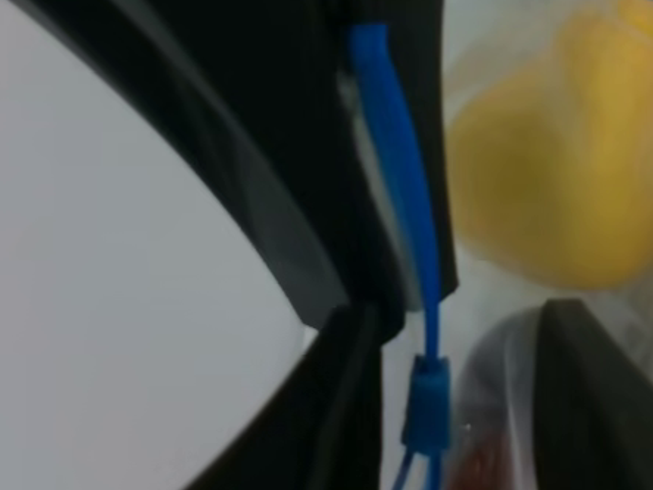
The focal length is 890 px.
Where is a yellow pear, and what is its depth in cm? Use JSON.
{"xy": [558, 153], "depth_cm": 21.6}
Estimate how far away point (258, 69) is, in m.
0.096
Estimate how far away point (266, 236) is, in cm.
12.3
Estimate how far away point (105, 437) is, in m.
0.454
